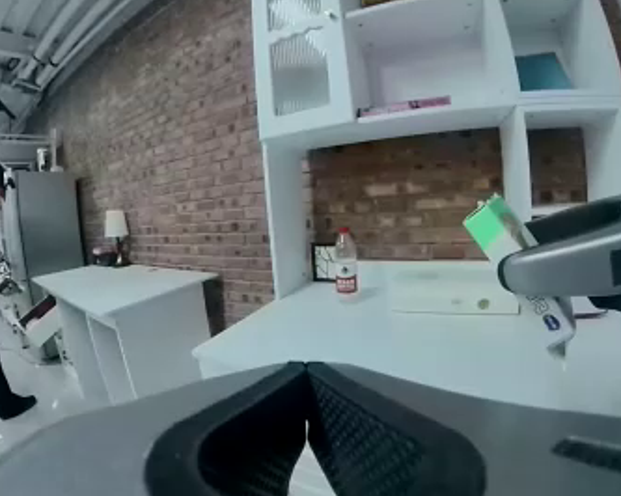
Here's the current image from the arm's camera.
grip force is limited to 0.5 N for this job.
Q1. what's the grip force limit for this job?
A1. 0.5 N

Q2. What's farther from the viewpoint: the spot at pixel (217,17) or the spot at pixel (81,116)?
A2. spot at pixel (81,116)

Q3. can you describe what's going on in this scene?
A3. a gripper is pointed at a white desk with shelves above it, set against a brick wall. a bottle and a few other items sit on the desk, and another robotic gripper on the right is holding a green and white carton. off to the left there's a white counter with a lamp and a tall grey cabinet or fridge behind it.

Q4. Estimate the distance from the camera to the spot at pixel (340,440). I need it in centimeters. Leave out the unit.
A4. 8.6

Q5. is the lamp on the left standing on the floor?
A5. no, it's standing on top of the white counter.

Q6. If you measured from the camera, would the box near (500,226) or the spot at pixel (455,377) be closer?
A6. box near (500,226)

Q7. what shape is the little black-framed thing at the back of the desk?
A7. roughly square

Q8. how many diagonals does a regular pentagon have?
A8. a regular pentagon has five diagonals.

